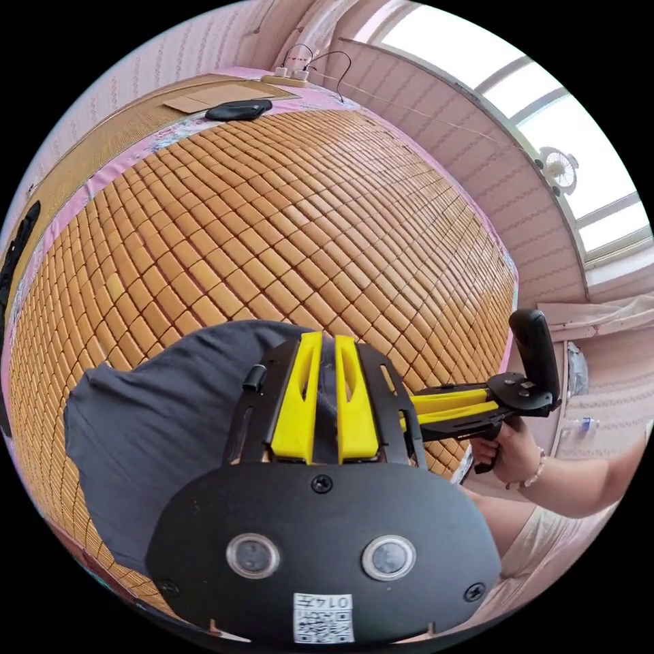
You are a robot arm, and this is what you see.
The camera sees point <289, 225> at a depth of 10 in.
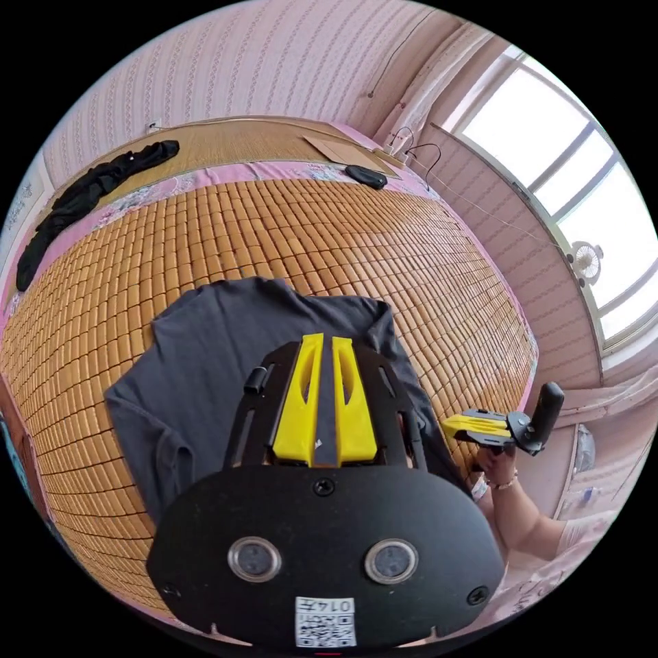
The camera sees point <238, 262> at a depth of 11 in.
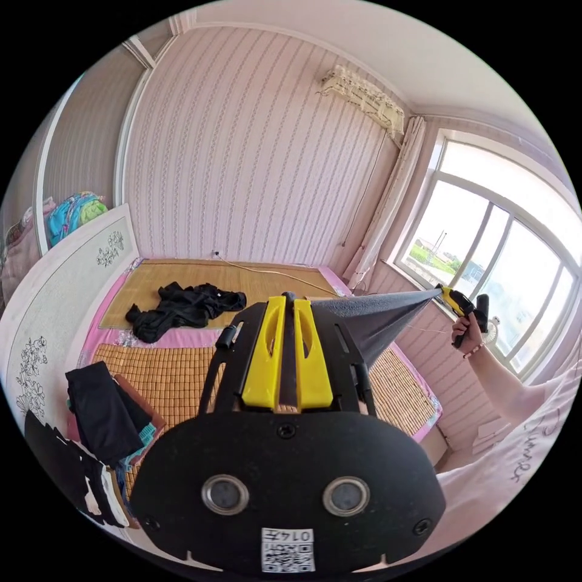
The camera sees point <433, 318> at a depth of 63 in.
